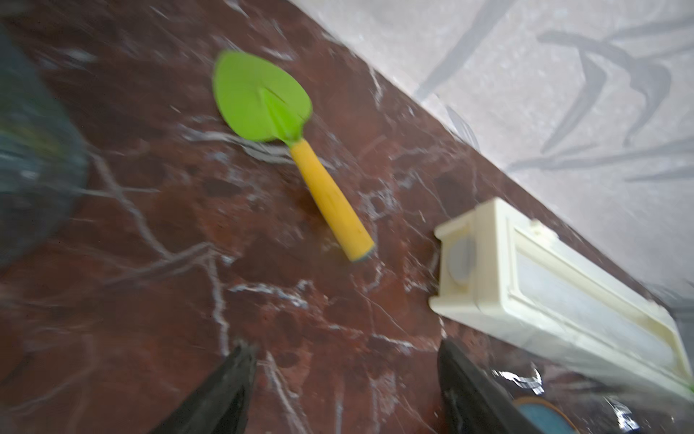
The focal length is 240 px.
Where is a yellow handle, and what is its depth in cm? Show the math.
Position in the image: (352, 237)
Opposite edges: (294, 143), (364, 256)
Span in pixels = √((364 - 294)² + (256 - 143)²) = 133 px
Physical span ≈ 10.1 cm
Depth = focal length · physical span / span in pixels = 240 · 10.1 / 133 = 18.2 cm
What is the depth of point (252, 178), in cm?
19.7
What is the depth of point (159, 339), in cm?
14.1
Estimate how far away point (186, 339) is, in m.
0.147
